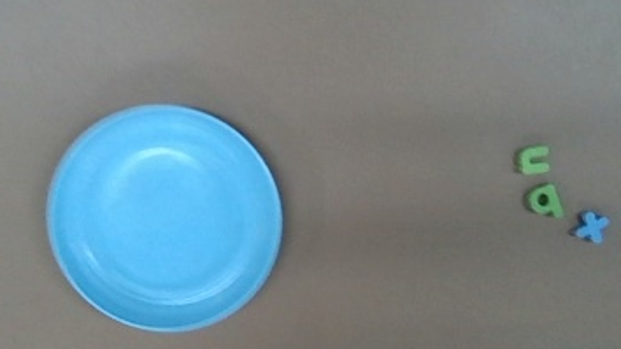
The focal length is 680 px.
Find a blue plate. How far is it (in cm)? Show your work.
Pixel: (164, 197)
Edges: (48, 218), (281, 218)
Span in pixels = 281 − 48 = 233 px
Real span ≈ 20.1 cm
Depth = focal length × real span ÷ span in pixels = 680 × 20.1 ÷ 233 = 58.7 cm
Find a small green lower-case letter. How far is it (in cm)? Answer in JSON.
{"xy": [541, 200], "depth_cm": 60.4}
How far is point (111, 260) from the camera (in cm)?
61.1
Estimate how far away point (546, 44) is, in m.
0.581
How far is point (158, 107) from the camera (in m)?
0.562
